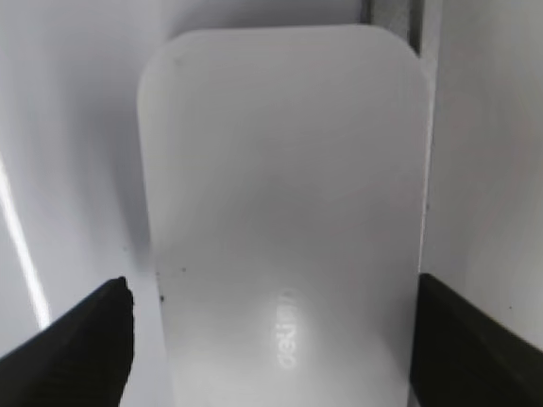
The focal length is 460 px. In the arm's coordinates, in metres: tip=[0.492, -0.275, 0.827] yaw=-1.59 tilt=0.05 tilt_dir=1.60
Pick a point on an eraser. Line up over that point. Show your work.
Eraser: at (283, 236)
Where the gripper would land: (266, 306)
Offset right in the picture ≈ 0.004 m
Offset up in the picture ≈ 0.023 m
Picture right, in the arm's axes = (cos(yaw), sin(yaw)) = (cos(-1.59), sin(-1.59)) = (-0.019, -1.000)
Picture up, in the arm's axes = (-sin(yaw), cos(yaw)) = (1.000, -0.019)
Move = offset right × picture right + offset up × picture up = 0.004 × (-0.019, -1.000) + 0.023 × (1.000, -0.019) = (0.023, -0.004) m
Target = tip + move = (0.492, -0.275) + (0.023, -0.004) = (0.515, -0.279) m
Length of the move = √(0.023² + (-0.004)²) = 0.023 m
Lined up before moving (within 0.02 m)? 0.023 ≥ 0.02, so no
